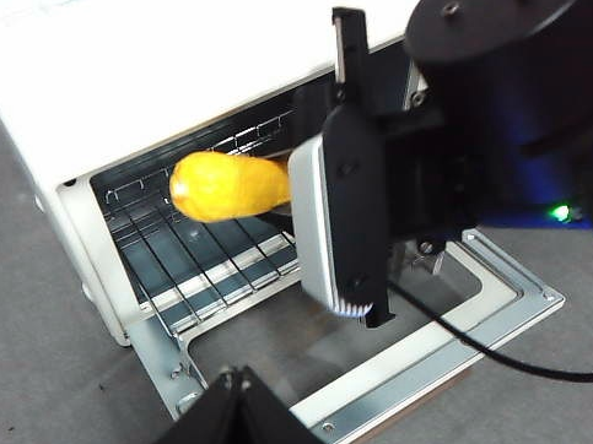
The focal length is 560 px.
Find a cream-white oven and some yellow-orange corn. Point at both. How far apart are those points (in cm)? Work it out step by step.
Cream-white oven: pixel (106, 64), depth ≈ 36.1 cm
Yellow-orange corn: pixel (222, 187), depth ≈ 30.6 cm
Gap across the image ≈ 11.6 cm
Depth gap = 36.1 − 30.6 = 5.5 cm
Total distance = √(gap across the image² + depth gap²) = √(11.6² + 5.5²) = 12.8 cm
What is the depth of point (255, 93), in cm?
32.9
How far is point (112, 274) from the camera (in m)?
0.38
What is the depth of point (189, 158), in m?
0.32
